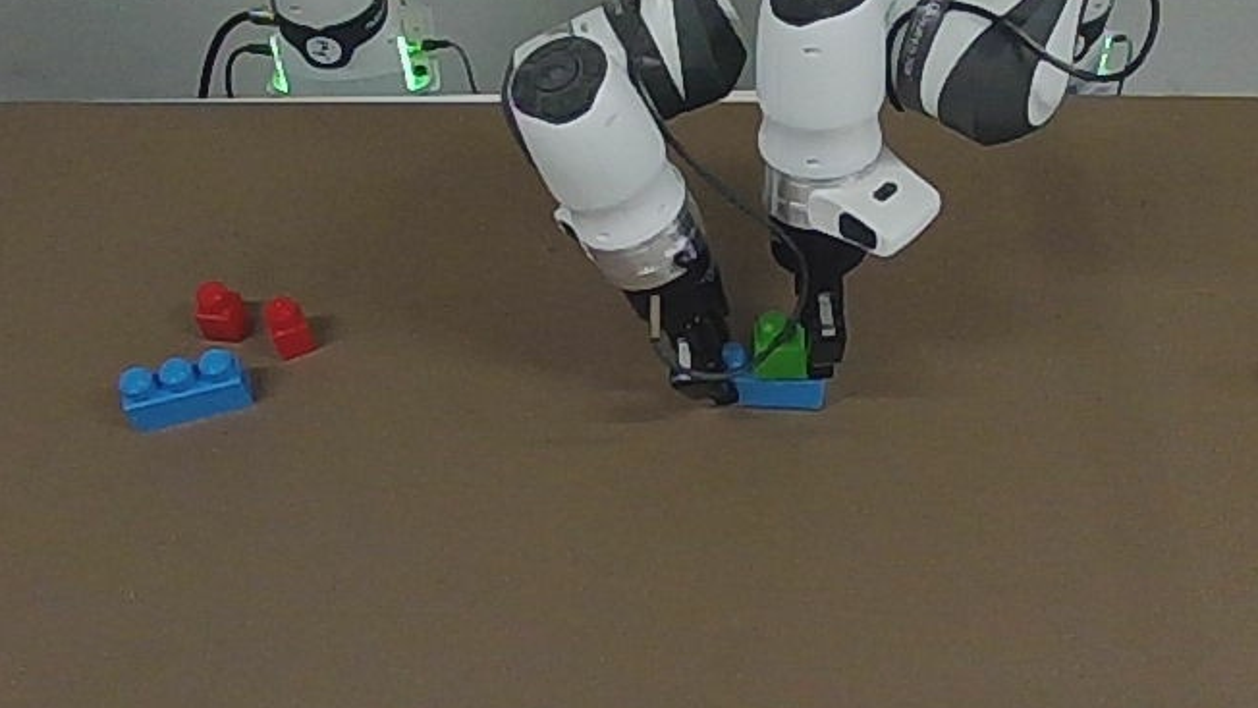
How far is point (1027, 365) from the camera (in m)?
1.06
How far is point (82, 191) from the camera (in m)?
1.15
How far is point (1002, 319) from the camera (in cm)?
108.5
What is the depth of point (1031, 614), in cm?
92.0
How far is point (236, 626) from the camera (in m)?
0.90
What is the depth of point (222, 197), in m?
1.15
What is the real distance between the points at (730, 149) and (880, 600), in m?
0.50
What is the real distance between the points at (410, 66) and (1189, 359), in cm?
89.8
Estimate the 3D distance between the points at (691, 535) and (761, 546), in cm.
5.7
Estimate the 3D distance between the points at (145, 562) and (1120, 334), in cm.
84.6
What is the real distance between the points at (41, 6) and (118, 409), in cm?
119.9
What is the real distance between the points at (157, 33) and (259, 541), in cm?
130.7
